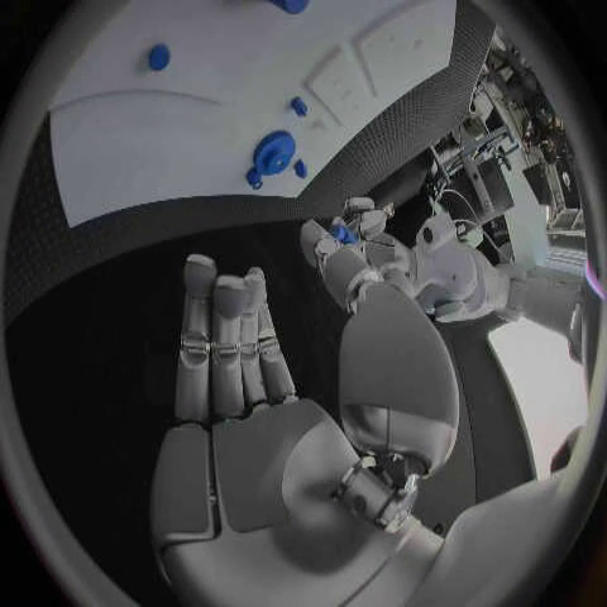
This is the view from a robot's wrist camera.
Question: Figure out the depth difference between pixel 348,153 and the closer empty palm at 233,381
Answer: 210 millimeters.

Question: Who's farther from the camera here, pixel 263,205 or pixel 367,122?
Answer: Pixel 263,205.

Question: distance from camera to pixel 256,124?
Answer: 144 millimeters.

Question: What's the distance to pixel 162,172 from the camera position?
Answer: 121 millimeters.

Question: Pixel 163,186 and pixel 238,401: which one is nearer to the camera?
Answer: Pixel 238,401.

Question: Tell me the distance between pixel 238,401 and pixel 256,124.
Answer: 210 millimeters.

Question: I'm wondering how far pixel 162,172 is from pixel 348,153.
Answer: 334 millimeters.

